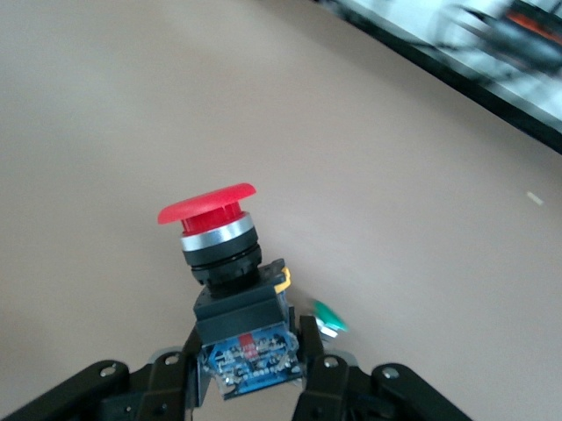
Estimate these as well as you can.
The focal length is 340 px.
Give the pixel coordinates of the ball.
I don't see any ball in this image.
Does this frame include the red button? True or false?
true
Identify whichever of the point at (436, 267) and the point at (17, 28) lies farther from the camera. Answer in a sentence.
Given the point at (436, 267) and the point at (17, 28), the farther one from the lens is the point at (17, 28).
